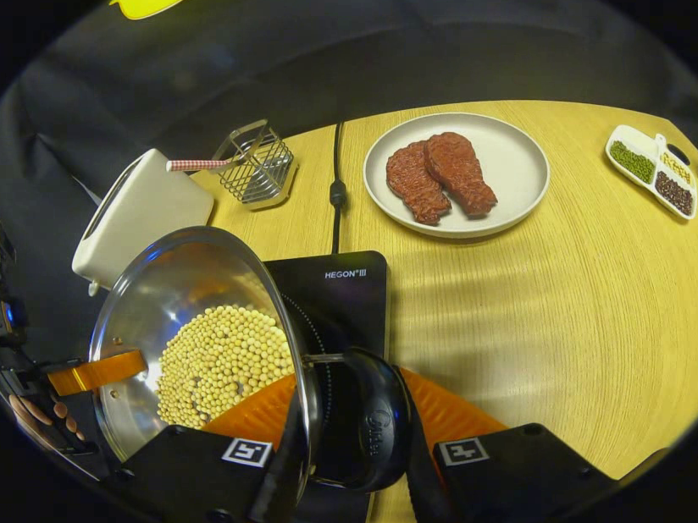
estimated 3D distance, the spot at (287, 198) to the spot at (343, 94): 0.233 meters.
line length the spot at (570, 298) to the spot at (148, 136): 0.751 meters.
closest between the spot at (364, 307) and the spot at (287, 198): The spot at (364, 307).
